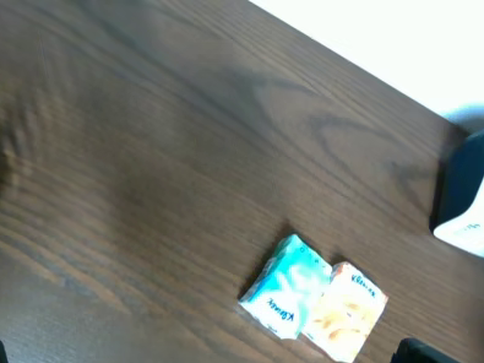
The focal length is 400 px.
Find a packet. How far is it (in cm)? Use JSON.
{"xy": [293, 281], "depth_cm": 33.3}
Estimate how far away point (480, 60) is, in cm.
39.4
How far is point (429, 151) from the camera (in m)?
0.45
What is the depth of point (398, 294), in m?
0.40
